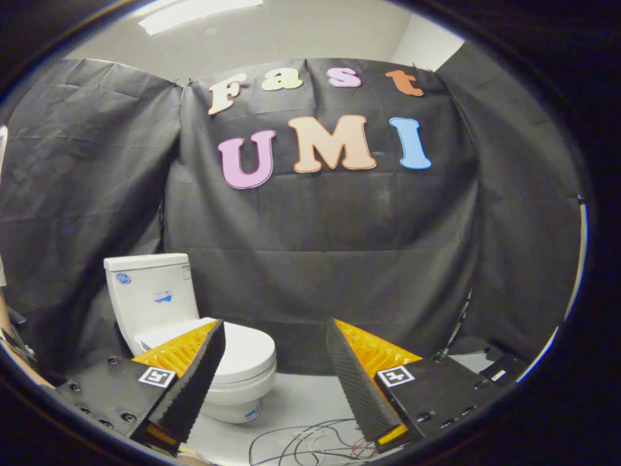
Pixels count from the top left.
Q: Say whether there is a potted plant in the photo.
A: No, there is no potted plant in view.
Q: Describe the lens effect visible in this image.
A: Wide fisheye view with dark, rounded edges.
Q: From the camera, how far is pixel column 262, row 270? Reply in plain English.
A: It's 865 mm away.
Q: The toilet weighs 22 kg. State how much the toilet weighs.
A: The toilet weighs 22 kg.
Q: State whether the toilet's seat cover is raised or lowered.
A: The toilet's seat cover is lowered.
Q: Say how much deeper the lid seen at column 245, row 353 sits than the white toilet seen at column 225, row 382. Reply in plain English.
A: The lid seen at column 245, row 353 is 122 mm farther back.
